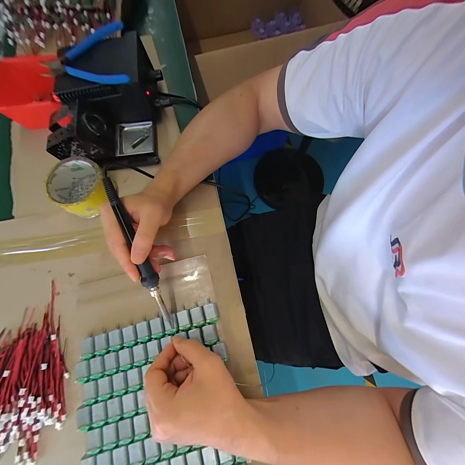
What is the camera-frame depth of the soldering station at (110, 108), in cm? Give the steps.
Edge pixels: (134, 31), (134, 165)
Real size across the view ≈ 23.0 cm
Size in the image = 165 - 31 = 134 px
Focal length ≈ 200 px
Distance from the camera = focal length * real size / size in the image = 200 * 23.0 / 134 = 34.3 cm
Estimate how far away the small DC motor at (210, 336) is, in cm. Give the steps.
Edge pixels: (208, 324), (212, 345)
Real size across the view ≈ 3.0 cm
Size in the image = sqrt((212 - 208)^2 + (345 - 324)^2) = 21 px
Distance from the camera = focal length * real size / size in the image = 200 * 3.0 / 21 = 28.6 cm
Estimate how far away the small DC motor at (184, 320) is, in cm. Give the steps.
Edge pixels: (182, 310), (186, 330)
Real size across the view ≈ 3.0 cm
Size in the image = sqrt((186 - 182)^2 + (330 - 310)^2) = 20 px
Distance from the camera = focal length * real size / size in the image = 200 * 3.0 / 20 = 30.0 cm
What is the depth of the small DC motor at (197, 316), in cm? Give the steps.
Edge pixels: (195, 307), (199, 326)
Real size across the view ≈ 2.9 cm
Size in the image = sqrt((199 - 195)^2 + (326 - 307)^2) = 19 px
Distance from the camera = focal length * real size / size in the image = 200 * 2.9 / 19 = 30.5 cm
